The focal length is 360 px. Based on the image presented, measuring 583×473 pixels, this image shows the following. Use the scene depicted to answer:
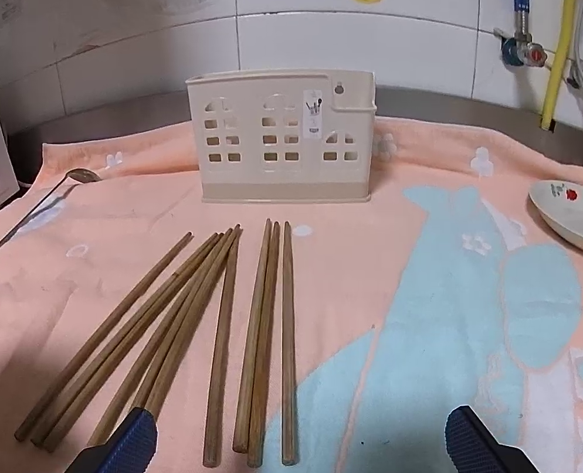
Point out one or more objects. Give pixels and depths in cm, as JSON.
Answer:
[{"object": "towel", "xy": [417, 380], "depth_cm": 19.2}, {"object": "holder", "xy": [282, 145], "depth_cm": 36.8}]

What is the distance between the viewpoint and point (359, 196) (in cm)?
39.8

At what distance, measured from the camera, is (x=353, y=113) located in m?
0.348

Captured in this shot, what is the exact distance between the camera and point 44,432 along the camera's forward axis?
0.158 meters

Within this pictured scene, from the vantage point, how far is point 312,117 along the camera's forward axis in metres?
0.350

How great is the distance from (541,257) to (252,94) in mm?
332

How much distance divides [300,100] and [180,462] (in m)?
0.320

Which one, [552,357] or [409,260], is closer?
[552,357]

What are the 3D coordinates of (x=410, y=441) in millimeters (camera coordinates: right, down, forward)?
(63, 104, 158)

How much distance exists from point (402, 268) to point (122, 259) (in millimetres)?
252

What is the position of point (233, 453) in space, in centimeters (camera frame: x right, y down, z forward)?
(-3.0, 10.8, 15.6)

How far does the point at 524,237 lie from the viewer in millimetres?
339

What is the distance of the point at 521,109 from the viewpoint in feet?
1.427

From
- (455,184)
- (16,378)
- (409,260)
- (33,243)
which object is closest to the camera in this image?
(16,378)

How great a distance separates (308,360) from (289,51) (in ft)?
1.386

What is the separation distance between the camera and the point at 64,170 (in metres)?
0.544

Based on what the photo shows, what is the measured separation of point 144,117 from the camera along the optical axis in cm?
50.6

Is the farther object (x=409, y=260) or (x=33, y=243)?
(x=33, y=243)
